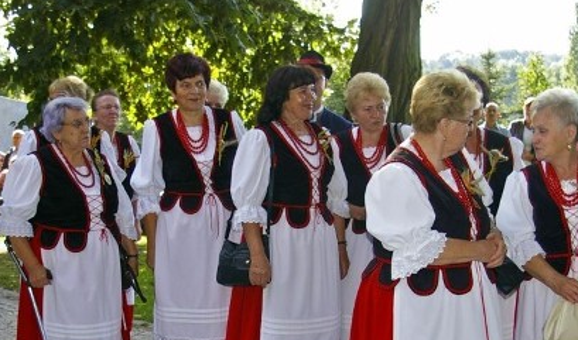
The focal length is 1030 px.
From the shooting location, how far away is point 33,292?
21.1 ft

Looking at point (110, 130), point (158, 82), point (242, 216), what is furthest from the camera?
point (158, 82)

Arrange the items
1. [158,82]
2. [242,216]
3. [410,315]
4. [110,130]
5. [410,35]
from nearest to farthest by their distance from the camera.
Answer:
[410,315] → [242,216] → [110,130] → [410,35] → [158,82]

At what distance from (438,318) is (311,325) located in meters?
1.86

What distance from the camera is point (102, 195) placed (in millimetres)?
6498

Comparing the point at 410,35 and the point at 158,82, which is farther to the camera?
the point at 158,82

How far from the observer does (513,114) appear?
8038 centimetres

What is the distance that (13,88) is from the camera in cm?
1102

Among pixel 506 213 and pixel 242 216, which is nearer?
pixel 506 213

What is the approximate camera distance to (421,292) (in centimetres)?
455

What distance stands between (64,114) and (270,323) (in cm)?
179

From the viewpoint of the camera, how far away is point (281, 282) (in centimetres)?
626

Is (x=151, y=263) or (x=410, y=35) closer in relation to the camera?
(x=151, y=263)

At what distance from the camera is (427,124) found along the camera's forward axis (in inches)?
183

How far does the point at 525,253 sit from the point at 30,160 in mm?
3017

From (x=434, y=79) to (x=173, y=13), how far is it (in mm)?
6730

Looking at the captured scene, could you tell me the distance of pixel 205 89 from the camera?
672 cm

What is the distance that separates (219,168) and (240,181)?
28.7 inches

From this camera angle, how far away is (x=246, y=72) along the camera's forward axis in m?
13.3

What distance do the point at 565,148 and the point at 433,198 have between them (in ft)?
2.63

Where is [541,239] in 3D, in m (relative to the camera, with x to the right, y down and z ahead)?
(1.21, 0.33, 4.97)

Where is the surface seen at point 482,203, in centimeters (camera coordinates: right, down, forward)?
(90, 16, 480)

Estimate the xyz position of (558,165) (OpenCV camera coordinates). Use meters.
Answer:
(1.29, -0.02, 4.99)
